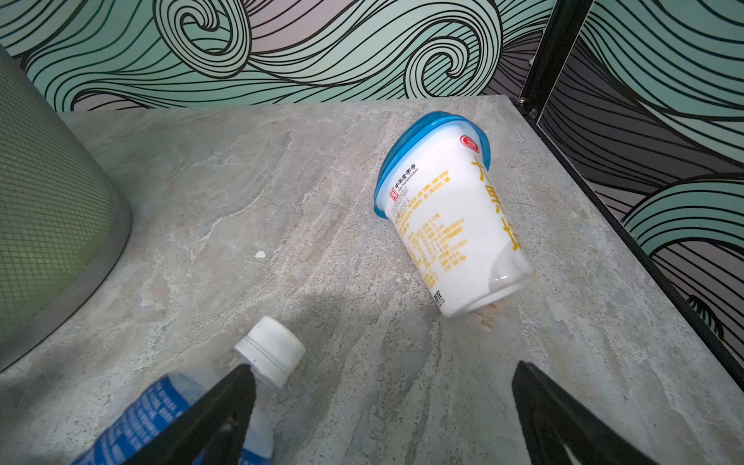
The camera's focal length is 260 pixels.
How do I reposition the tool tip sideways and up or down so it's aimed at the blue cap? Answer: Just 37 millimeters right and 71 millimeters up.
